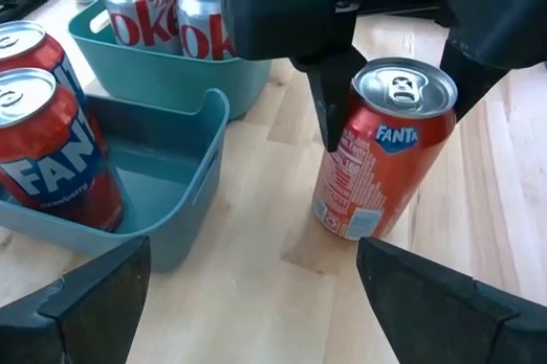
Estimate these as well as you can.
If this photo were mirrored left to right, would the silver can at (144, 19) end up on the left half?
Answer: No
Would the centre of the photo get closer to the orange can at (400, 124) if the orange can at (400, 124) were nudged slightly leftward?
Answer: Yes
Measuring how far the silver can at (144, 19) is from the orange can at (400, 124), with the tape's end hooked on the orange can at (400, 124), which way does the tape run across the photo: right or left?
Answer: Left
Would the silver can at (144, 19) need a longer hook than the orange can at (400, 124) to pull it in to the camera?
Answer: Yes
